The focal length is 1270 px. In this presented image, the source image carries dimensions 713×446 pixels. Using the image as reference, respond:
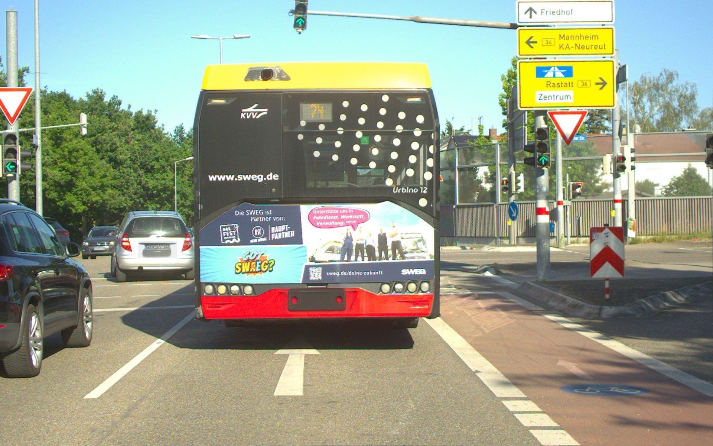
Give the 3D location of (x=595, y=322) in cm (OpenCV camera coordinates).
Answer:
(328, 140, 1729)

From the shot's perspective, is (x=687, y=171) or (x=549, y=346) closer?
(x=549, y=346)

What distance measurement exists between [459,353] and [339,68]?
3.26 m

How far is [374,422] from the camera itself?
9187mm

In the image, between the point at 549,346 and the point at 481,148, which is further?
the point at 481,148

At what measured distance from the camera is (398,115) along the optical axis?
12778mm

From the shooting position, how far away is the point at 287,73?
1308cm

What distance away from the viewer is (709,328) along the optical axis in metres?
16.5

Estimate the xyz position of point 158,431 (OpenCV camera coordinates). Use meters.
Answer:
(-1.35, 1.45, 8.76)

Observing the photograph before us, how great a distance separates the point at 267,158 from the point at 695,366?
4.72 meters

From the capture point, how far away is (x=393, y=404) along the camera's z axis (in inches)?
399

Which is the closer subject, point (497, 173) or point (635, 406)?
point (635, 406)

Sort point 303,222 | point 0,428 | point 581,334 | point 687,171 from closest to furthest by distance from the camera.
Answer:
point 0,428, point 303,222, point 581,334, point 687,171

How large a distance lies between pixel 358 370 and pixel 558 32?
1545 centimetres

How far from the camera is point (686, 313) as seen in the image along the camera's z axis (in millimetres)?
18791

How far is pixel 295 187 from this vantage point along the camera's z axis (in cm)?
1272

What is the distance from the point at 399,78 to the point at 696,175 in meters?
50.2

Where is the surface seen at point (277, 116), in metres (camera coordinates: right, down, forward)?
(-0.77, -1.01, 12.71)

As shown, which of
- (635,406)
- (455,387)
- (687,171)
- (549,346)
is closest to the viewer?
(635,406)

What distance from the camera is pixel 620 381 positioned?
11466 mm

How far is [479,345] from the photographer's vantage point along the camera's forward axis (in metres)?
14.4

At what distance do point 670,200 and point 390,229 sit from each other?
50.0m

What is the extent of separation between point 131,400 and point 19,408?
87cm
